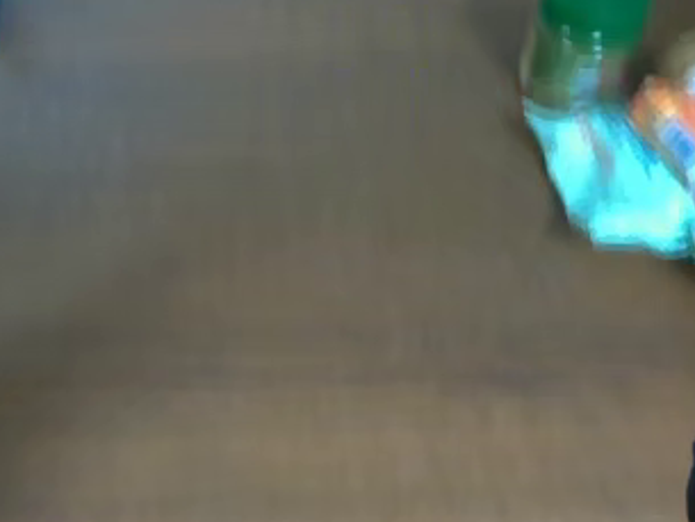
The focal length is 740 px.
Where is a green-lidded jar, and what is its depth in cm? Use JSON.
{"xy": [584, 37], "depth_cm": 45.2}
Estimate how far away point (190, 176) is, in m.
0.474
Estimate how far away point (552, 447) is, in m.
0.361
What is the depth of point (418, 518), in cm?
34.0
